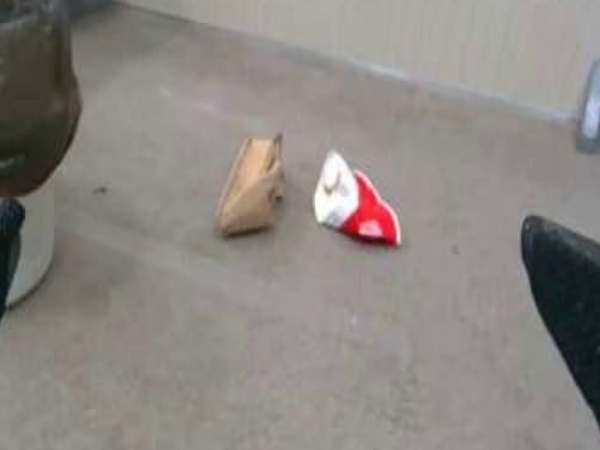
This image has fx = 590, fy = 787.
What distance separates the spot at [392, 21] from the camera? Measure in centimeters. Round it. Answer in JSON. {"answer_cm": 145}
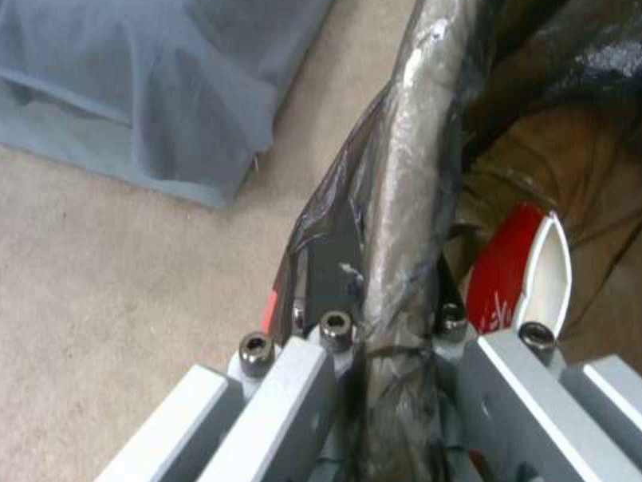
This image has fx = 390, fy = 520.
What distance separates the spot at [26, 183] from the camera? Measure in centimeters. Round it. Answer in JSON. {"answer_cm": 73}
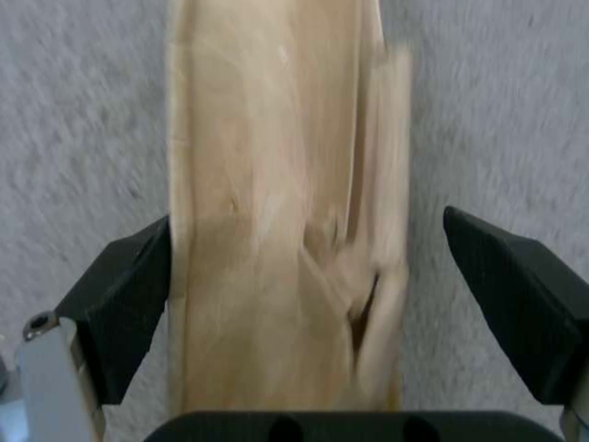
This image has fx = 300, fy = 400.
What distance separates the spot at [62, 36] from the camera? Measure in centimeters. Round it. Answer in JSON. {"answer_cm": 12}
